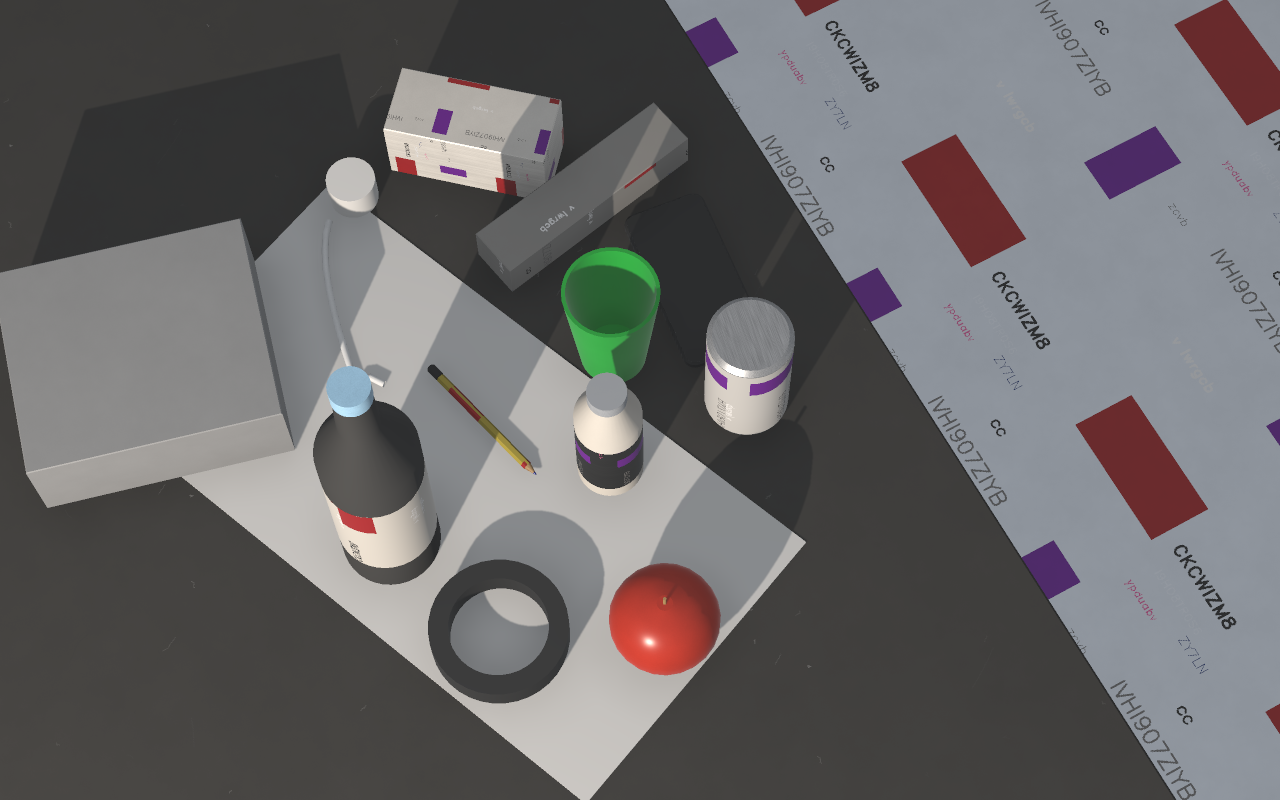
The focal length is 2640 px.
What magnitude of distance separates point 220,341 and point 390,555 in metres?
0.218

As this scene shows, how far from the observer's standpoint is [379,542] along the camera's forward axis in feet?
6.347

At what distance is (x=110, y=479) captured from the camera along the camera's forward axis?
2.030 m

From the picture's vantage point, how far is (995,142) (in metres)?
2.995

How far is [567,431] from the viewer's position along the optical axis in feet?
6.797

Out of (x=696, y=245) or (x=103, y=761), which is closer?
(x=103, y=761)

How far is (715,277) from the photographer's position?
2.114 metres

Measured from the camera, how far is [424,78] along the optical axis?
2.114 meters

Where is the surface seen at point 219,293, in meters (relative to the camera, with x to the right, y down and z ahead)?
(-0.324, -0.082, 2.037)

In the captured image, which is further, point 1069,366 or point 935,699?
point 1069,366

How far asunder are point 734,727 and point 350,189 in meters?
0.532

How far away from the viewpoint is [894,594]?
2.019m

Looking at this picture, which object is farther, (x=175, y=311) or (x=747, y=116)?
(x=747, y=116)

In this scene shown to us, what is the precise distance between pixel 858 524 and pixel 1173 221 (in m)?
1.051

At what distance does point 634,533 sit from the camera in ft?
6.689

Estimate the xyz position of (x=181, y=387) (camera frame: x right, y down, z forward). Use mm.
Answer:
(-348, -9, 2007)

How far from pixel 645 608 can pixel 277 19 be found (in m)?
0.629

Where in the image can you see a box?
(473,133)
